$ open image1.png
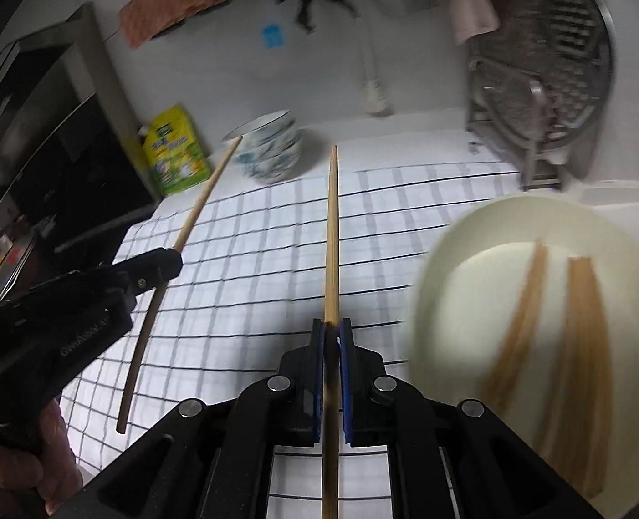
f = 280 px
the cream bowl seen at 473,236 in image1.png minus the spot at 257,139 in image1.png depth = -5.9 inches.
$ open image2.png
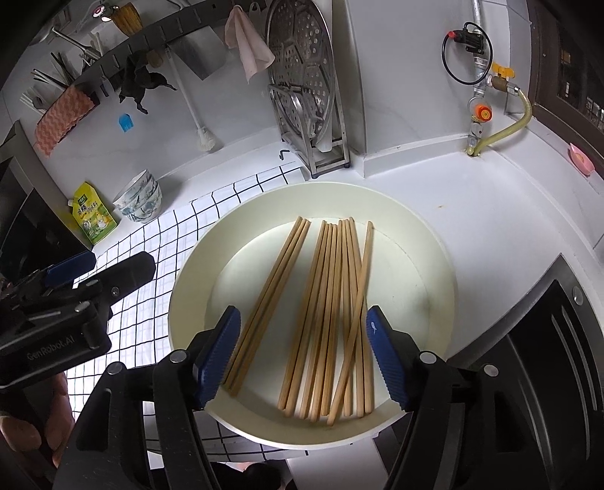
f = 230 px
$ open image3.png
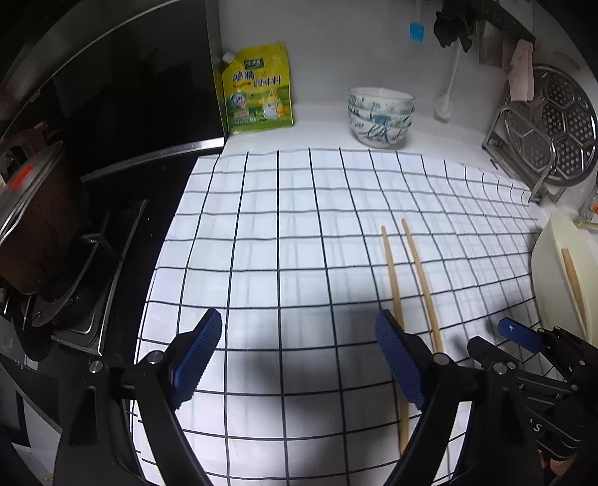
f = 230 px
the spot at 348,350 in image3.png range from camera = 7.1 inches.
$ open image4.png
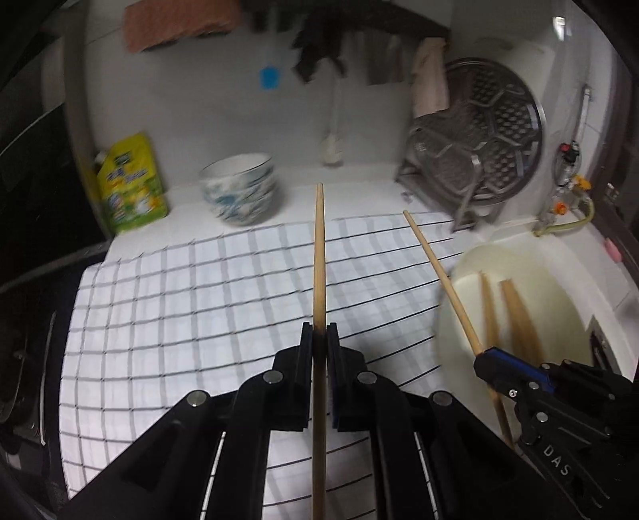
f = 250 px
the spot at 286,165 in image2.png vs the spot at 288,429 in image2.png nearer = The spot at 288,429 in image2.png.
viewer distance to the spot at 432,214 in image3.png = 10.8 inches.
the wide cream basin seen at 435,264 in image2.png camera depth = 8.3 inches.
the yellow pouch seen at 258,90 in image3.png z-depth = 13.5 inches.
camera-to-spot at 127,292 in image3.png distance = 8.1 inches.
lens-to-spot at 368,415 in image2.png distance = 6.5 inches.
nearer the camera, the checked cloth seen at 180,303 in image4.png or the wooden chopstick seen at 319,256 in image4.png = The wooden chopstick.
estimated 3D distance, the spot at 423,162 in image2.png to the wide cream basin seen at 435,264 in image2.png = 11.9 inches.
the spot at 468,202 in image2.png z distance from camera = 12.7 inches.
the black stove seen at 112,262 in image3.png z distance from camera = 8.8 inches.
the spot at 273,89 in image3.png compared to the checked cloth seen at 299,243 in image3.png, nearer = The checked cloth seen at 299,243 in image3.png.
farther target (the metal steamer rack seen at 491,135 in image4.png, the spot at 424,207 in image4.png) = The spot at 424,207 in image4.png.
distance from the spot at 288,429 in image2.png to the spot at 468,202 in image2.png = 16.6 inches.
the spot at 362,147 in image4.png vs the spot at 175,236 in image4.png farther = The spot at 362,147 in image4.png.
